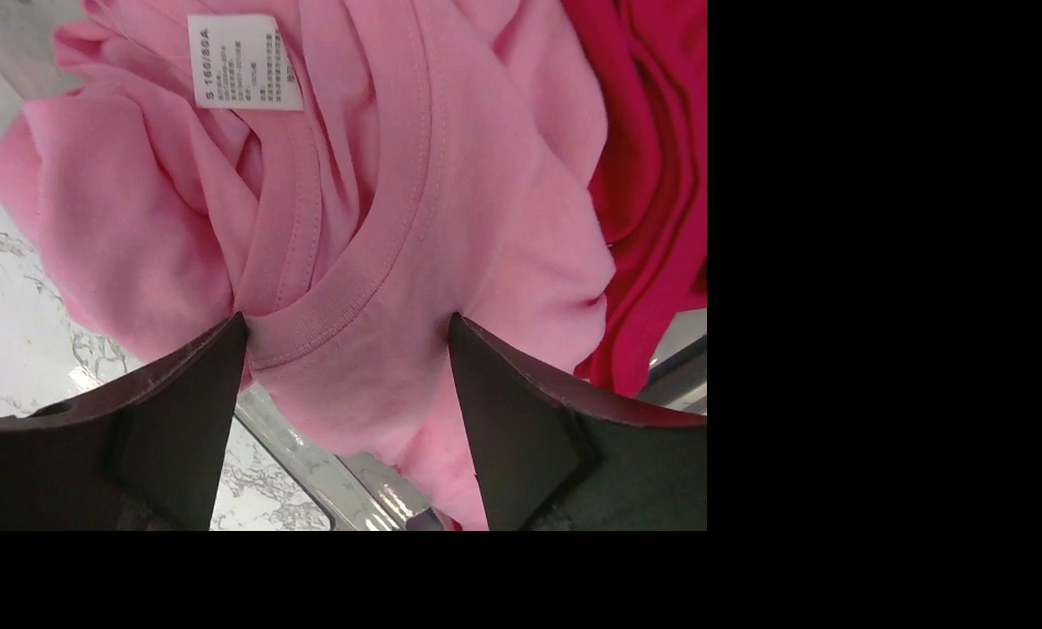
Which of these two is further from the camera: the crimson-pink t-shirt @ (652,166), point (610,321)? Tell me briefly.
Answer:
Point (610,321) sits farther back.
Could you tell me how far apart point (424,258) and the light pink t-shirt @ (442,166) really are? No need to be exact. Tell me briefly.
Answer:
I'd say 3 centimeters.
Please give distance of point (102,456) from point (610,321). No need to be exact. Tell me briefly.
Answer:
About 20 centimeters, straight-line.
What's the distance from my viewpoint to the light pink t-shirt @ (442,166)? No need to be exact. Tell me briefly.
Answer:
I'd say 13 centimeters.
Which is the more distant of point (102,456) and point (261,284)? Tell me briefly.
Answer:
Looks like point (261,284).
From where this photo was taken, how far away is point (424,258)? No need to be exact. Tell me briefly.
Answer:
14 centimeters or so.
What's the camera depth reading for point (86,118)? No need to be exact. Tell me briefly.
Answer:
13 centimeters, roughly.
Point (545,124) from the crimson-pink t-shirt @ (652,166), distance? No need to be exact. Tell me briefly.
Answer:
Roughly 5 centimeters.
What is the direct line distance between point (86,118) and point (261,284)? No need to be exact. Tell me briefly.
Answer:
7 centimeters
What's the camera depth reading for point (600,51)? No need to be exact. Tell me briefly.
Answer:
Roughly 15 centimeters.
